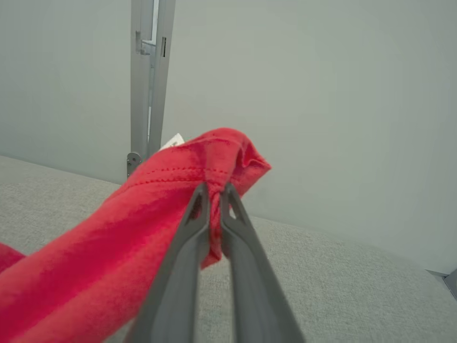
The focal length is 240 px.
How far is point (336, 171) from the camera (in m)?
0.549
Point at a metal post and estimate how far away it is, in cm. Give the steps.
Pixel: (144, 85)
Opposite edges: (130, 86), (166, 87)
Size in the image = √((166 - 130)² + (87 - 86)²) = 36 px
Physical size ≈ 7.6 cm
Depth = focal length · physical size / size in the image = 240 · 7.6 / 36 = 50.7 cm
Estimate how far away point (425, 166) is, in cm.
51.6
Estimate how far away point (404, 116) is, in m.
0.464
